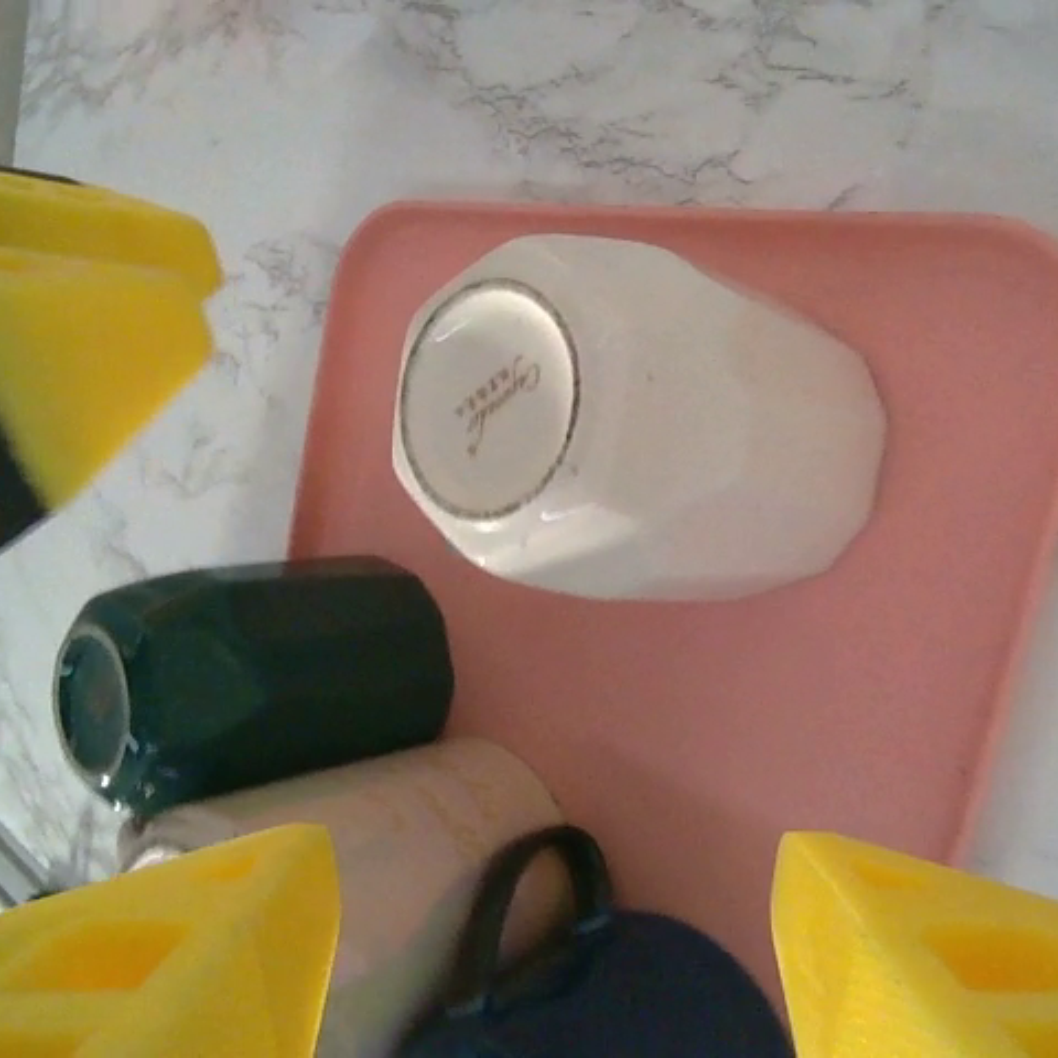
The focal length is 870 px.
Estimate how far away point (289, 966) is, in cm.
7.9
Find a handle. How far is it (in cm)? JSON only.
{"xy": [474, 964], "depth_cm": 22.5}
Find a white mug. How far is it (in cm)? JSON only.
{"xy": [622, 428], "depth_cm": 15.1}
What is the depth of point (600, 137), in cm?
28.6
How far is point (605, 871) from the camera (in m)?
0.267
